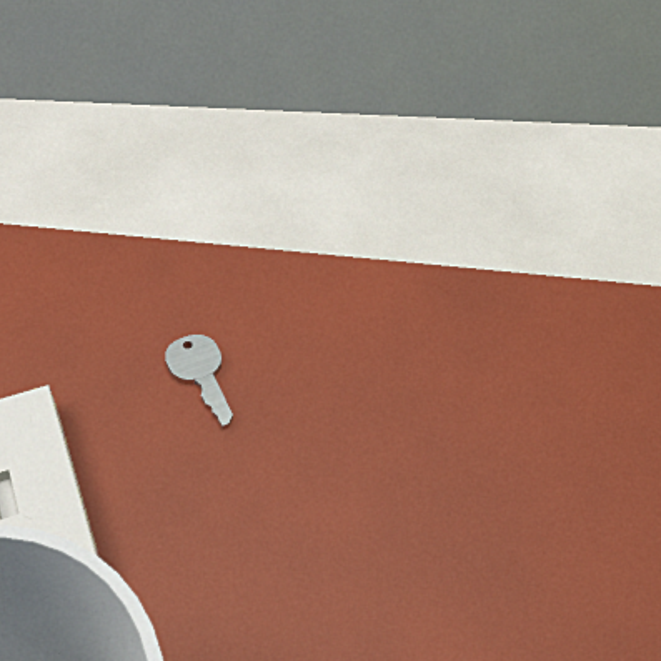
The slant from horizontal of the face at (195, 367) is 0°.
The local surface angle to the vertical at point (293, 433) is 90°.
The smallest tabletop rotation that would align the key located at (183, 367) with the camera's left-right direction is 64°.
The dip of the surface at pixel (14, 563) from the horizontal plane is 82°.
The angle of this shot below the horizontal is 51°.
